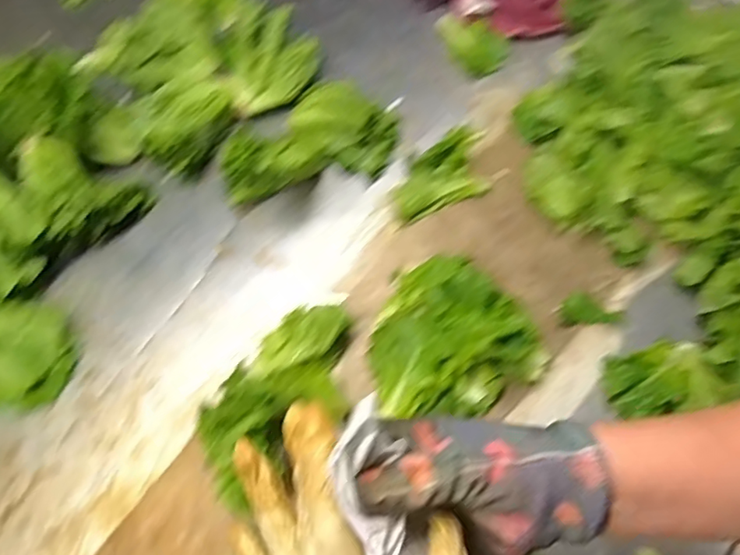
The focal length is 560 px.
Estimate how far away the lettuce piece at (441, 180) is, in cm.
54.2
